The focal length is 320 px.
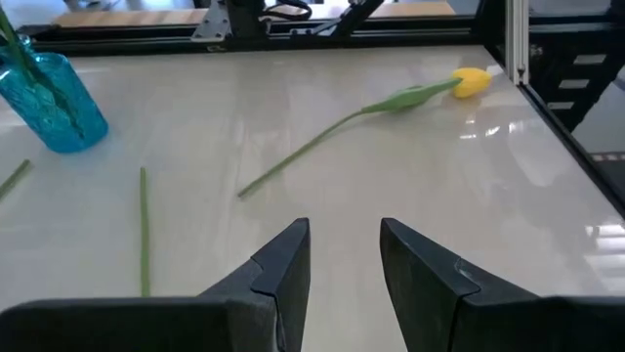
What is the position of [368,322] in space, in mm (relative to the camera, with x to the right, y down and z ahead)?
(36, 98, 216)

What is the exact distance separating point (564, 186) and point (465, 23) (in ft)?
1.062

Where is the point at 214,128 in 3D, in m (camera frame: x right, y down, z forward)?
(-0.116, -0.057, 0.360)

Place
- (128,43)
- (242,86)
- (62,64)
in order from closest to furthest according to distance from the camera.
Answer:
(62,64) → (242,86) → (128,43)

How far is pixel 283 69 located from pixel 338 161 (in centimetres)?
19.6

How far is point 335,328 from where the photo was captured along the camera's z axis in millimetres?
214

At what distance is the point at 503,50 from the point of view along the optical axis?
17.75 inches

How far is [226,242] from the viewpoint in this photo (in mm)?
261

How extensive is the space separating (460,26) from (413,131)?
26.9 cm

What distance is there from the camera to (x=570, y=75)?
511mm

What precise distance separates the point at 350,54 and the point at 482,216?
30.7 centimetres

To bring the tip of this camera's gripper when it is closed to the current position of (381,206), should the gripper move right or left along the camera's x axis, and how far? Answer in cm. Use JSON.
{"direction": "right", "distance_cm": 4.8}

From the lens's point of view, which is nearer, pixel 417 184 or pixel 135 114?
pixel 417 184

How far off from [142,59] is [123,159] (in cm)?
22.6

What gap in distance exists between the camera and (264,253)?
7.9cm

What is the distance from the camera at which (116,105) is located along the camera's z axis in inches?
15.60

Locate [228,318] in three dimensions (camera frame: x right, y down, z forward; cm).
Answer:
(-1.0, 1.7, 3.7)

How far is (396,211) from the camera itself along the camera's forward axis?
10.92 inches

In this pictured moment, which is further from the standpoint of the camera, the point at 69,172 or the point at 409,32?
the point at 409,32

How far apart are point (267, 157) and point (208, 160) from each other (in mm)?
60

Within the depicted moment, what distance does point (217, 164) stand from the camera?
1.054 ft

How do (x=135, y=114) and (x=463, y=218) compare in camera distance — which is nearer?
(x=463, y=218)

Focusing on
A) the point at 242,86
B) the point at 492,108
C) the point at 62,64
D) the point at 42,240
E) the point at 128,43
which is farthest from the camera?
the point at 128,43

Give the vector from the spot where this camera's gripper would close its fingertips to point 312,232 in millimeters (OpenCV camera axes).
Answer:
(-12, 26, 156)

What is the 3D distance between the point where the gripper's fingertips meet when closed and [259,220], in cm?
17.6

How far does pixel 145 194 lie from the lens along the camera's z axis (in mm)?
297

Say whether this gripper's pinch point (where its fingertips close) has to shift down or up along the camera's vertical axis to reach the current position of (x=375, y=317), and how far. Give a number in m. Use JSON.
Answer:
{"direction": "down", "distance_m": 0.077}
